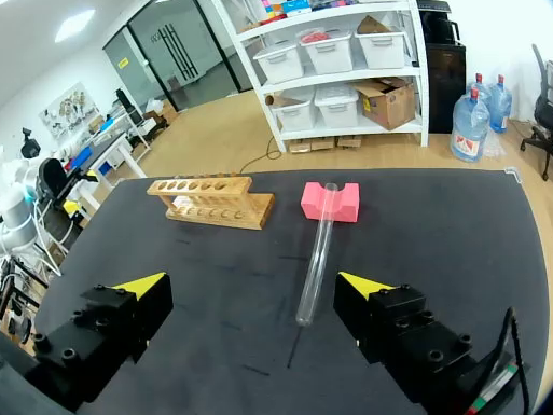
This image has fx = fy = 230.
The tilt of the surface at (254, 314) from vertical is 90 deg.
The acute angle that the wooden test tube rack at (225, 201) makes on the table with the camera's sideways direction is 19 deg.
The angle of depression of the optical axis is 45 deg.
